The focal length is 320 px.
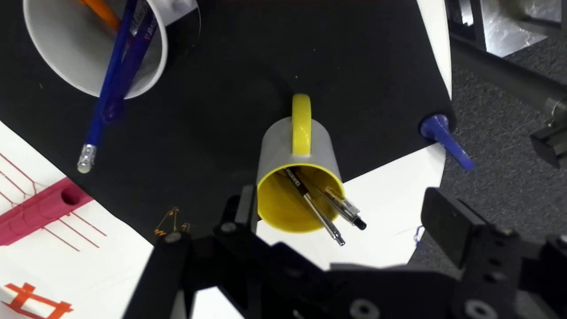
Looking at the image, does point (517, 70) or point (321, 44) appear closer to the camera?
point (321, 44)

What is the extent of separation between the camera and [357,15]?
293 mm

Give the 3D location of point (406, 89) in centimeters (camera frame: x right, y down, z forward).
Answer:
(12.6, -7.4, 32.9)

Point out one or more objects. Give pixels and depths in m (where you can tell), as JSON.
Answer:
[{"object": "clear pen", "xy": [343, 205]}, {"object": "black-and-silver pen", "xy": [320, 214], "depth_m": 0.297}, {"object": "blue pencil", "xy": [99, 109], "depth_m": 0.219}]

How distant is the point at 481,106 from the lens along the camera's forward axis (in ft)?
3.536

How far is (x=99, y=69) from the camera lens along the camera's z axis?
241 millimetres

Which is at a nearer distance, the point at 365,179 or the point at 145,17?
the point at 145,17

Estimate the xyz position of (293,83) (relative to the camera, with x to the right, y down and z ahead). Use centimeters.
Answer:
(1.0, -8.0, 33.0)

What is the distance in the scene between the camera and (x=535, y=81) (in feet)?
1.368

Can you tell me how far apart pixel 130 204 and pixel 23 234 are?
0.511 feet

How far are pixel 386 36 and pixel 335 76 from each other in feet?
0.196

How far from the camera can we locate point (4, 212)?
0.448 metres

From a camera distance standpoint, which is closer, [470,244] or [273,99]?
[470,244]

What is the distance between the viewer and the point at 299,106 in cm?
27.6

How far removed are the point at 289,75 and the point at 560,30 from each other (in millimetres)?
538

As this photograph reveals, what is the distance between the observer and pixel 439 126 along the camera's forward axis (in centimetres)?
33.7

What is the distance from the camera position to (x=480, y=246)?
10.6 centimetres

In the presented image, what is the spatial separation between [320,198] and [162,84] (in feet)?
0.659
